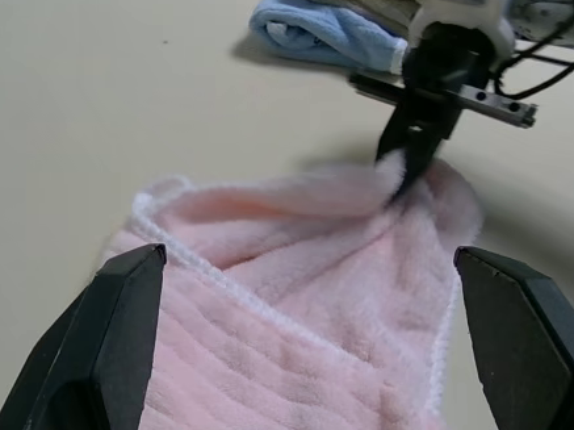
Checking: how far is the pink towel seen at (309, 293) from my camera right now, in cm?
27.9 centimeters
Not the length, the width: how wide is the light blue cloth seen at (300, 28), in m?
0.056 meters
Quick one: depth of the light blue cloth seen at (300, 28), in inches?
20.2 inches
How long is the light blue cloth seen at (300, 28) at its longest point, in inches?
5.9 inches
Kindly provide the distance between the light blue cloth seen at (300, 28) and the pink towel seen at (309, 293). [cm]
33.4 centimeters
